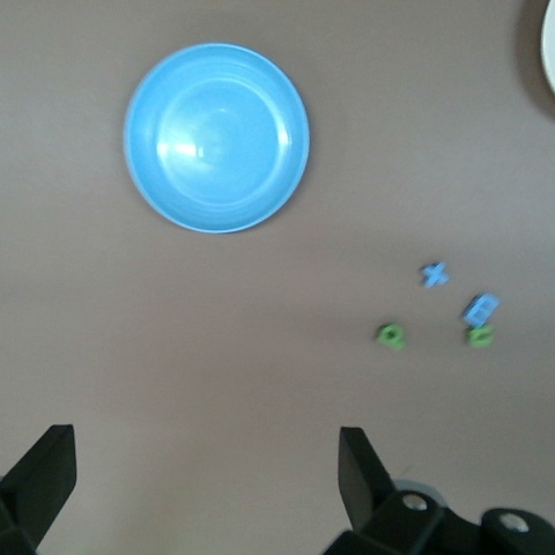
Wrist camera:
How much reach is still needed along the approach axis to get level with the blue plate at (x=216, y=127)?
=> 0.359 meters
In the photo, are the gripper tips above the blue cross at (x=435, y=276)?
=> no
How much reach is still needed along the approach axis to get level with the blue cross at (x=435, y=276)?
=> 0.372 meters
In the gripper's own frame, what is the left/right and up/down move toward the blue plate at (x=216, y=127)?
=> 0.011 meters to the left, then 0.206 meters up
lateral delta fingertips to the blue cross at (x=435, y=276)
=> 0.248 meters to the right
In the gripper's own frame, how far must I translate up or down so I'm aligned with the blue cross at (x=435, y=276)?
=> 0.036 meters up
